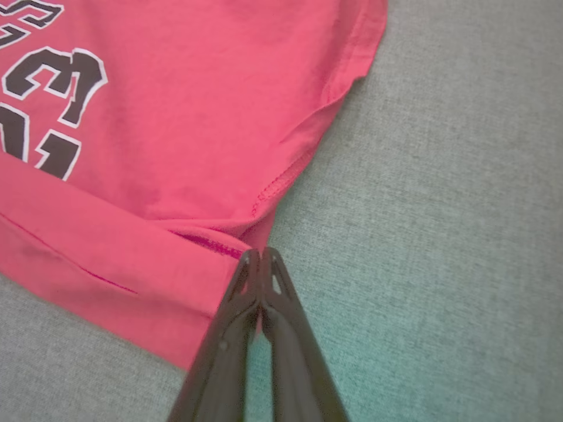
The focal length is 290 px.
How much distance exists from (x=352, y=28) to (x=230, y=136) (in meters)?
0.095

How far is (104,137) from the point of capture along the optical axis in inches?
5.90

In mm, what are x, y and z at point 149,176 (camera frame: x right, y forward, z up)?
(-67, 144, 18)

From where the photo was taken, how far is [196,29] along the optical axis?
0.580 feet

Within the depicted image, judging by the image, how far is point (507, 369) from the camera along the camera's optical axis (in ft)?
0.400

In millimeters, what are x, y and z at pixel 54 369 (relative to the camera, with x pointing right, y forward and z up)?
(-108, 122, -76)

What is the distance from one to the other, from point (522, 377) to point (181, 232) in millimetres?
158

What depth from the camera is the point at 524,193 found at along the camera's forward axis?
0.481ft

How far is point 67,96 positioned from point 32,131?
28 millimetres

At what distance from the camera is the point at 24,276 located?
0.420ft

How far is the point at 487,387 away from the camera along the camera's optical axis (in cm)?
12.0

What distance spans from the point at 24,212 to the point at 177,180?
0.230 ft

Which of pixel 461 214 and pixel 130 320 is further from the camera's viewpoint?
pixel 461 214

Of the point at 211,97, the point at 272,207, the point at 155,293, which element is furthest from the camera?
the point at 211,97

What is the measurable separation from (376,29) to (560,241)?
145mm

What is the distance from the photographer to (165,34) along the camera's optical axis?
0.175 m

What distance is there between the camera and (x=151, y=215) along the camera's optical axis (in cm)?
13.6

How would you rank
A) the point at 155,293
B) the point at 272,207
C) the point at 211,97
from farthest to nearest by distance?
1. the point at 211,97
2. the point at 272,207
3. the point at 155,293

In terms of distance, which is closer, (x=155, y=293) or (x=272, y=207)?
(x=155, y=293)

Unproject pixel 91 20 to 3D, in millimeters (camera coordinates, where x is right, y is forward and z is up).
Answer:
(-121, 180, 123)

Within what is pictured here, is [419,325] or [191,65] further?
[191,65]

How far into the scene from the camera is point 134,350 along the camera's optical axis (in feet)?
0.403

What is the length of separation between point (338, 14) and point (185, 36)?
0.290ft
